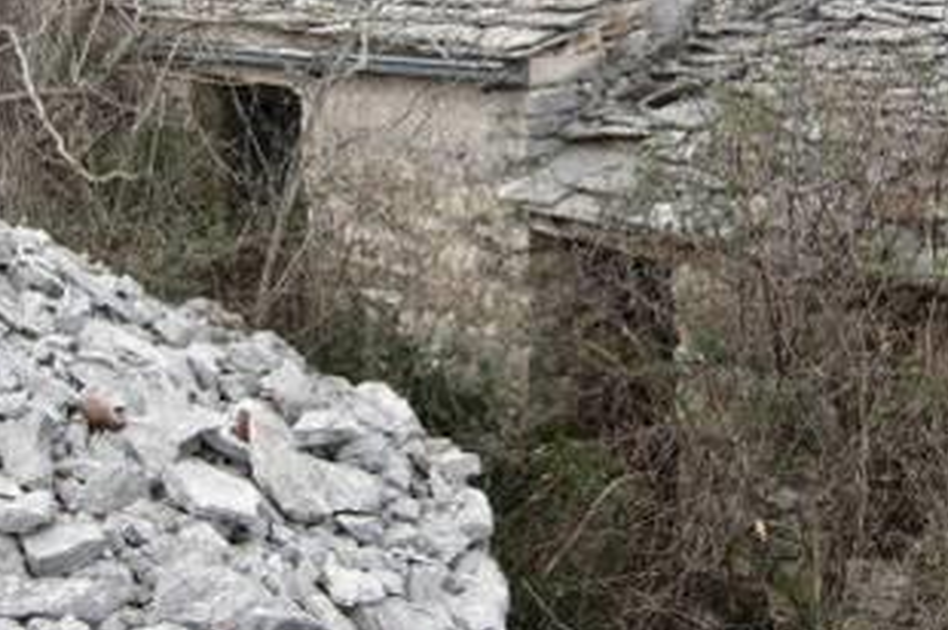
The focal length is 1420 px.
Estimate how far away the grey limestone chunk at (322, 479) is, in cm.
377.8
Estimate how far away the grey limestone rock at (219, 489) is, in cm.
344.5
